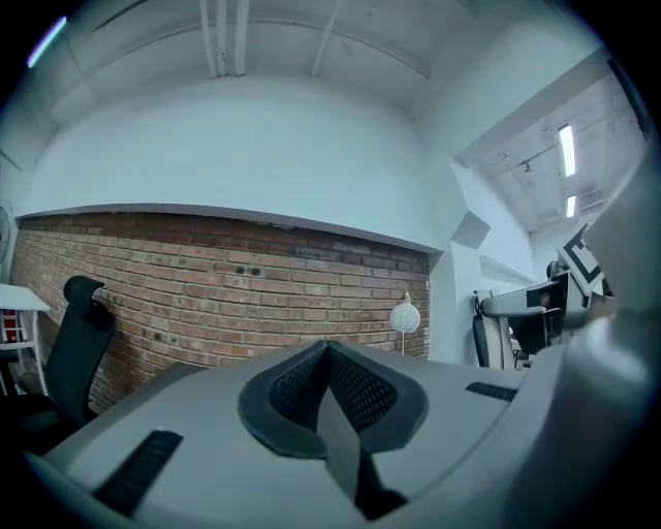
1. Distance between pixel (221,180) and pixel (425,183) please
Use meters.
Looks like 1.210 m.
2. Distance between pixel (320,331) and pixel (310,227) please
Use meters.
Looks like 0.474 m.
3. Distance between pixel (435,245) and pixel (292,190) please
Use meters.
Looks like 0.838 m.
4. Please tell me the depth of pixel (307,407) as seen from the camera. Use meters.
That's 0.077 m.
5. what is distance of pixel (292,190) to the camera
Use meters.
Maybe 0.613 m.
